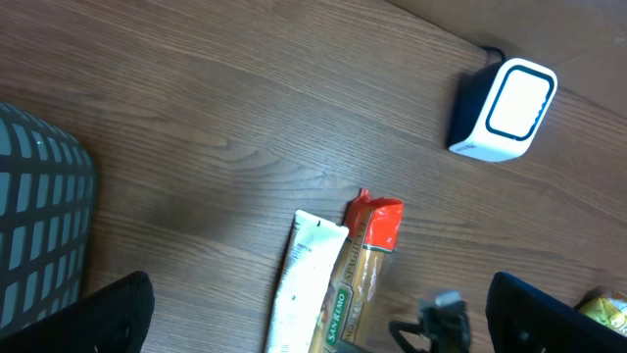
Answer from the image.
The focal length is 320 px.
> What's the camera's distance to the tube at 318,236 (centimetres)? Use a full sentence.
Measured from the camera, the tube at 318,236 is 38.9 cm away.
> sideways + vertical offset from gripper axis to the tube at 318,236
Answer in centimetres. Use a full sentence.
The sideways and vertical offset from the gripper's axis to the tube at 318,236 is 0.4 cm to the right and 16.4 cm down.
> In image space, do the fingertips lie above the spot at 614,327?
Yes.
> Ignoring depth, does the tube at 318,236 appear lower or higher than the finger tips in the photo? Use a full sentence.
In the photo, the tube at 318,236 appears higher than the finger tips.
